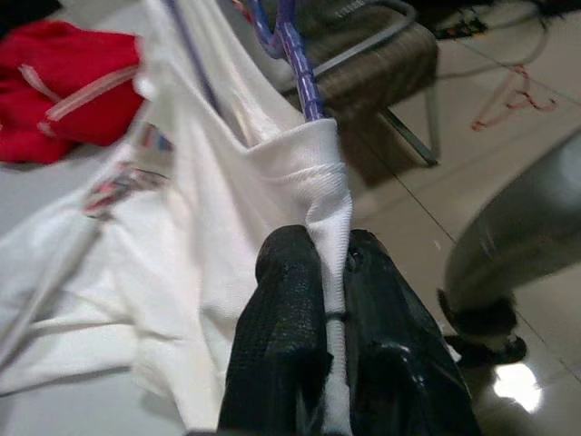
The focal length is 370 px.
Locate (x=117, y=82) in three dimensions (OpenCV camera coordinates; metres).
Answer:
(-0.181, -0.146, 0.379)

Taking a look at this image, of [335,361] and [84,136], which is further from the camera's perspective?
[84,136]

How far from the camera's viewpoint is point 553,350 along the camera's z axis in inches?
31.16

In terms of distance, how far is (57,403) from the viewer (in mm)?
218

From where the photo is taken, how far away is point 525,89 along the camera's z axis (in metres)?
1.23

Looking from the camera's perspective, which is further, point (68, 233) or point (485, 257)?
point (485, 257)

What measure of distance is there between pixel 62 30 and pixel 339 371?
0.57m

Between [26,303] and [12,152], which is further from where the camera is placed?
[12,152]

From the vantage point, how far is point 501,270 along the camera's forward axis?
0.41 meters

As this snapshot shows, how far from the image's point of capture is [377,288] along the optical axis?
6.7 cm

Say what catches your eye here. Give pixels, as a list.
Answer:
- hanger [296,54]

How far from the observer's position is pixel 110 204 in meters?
0.29

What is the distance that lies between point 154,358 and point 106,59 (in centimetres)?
36.0

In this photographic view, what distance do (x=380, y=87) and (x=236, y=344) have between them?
36.82 inches

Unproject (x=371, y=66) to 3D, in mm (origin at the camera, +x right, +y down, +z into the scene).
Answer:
(190, -368, 860)

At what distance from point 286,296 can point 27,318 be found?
0.28 meters

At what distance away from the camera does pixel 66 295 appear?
0.27m

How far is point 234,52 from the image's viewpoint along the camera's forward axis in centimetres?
14.5
